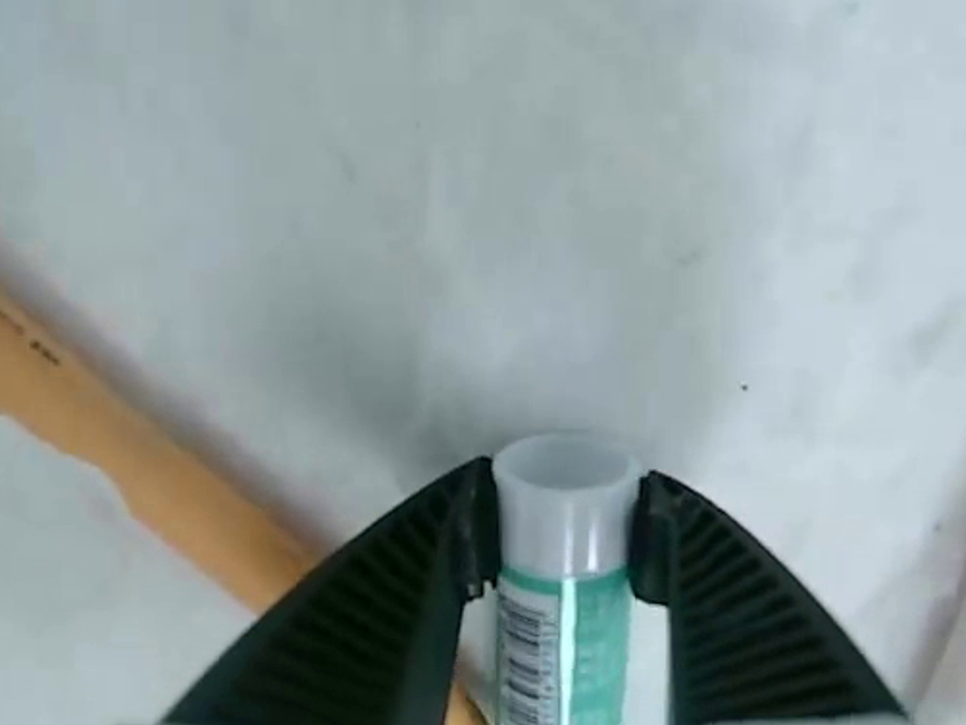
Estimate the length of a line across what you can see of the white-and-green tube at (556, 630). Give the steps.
Actual size ≈ 2.0 cm
Edges: (495, 630), (628, 630)
Size in pixels = 628 - 495 = 133 px
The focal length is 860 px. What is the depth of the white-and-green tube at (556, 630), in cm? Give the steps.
Distance = focal length · actual size / size in pixels = 860 · 2.0 / 133 = 12.9 cm
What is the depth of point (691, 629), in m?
0.097
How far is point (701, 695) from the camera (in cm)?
8.8
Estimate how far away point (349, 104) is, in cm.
12.1
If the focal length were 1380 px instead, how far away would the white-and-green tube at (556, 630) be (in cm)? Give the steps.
Distance = focal length · actual size / size in pixels = 1380 · 2.0 / 133 = 20.8 cm
